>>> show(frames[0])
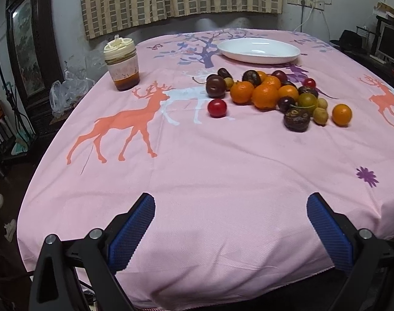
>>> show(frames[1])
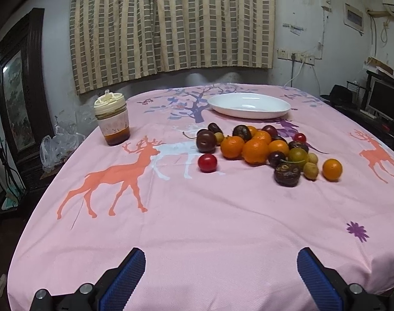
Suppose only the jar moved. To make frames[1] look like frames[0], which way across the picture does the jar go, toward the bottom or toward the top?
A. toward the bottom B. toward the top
B
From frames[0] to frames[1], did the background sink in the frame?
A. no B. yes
B
